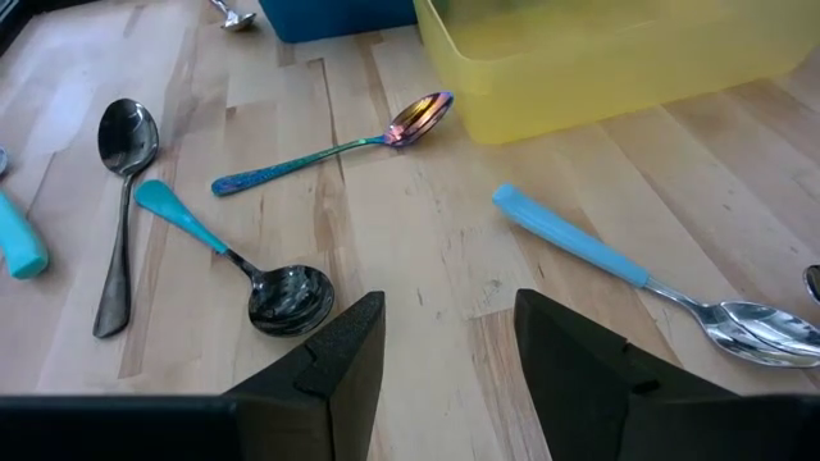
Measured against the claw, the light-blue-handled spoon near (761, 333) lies right.
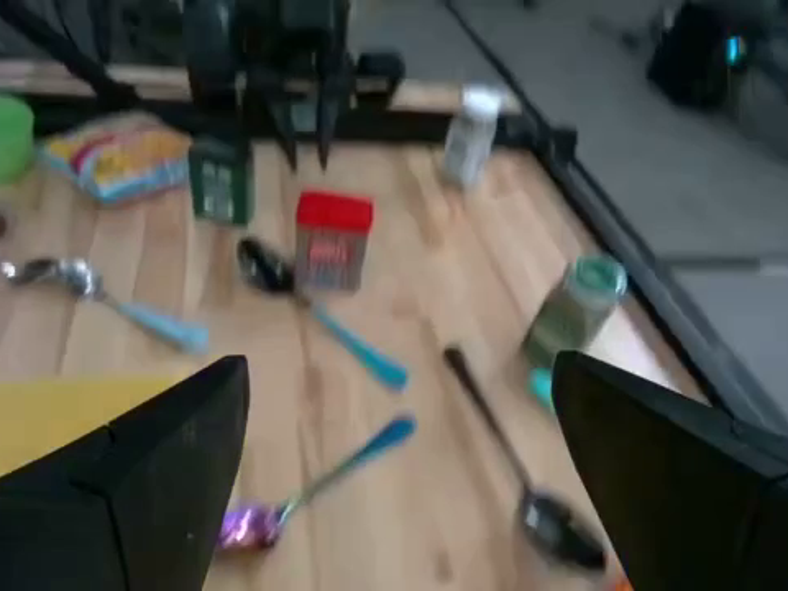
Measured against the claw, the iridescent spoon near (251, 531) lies left.
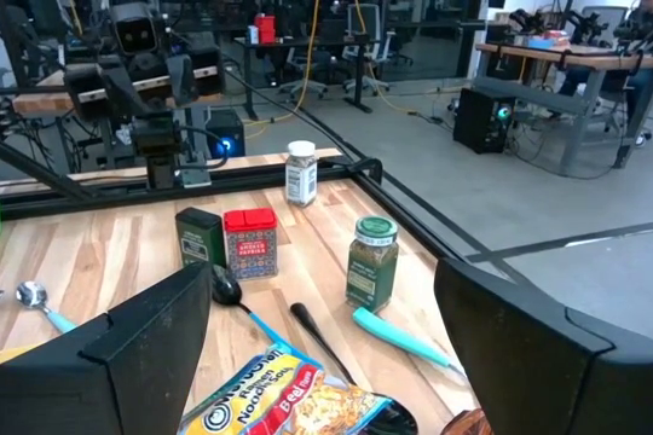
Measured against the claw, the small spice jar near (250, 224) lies left.
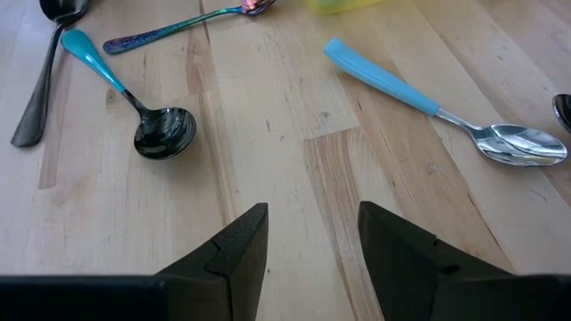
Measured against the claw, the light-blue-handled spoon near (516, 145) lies right.
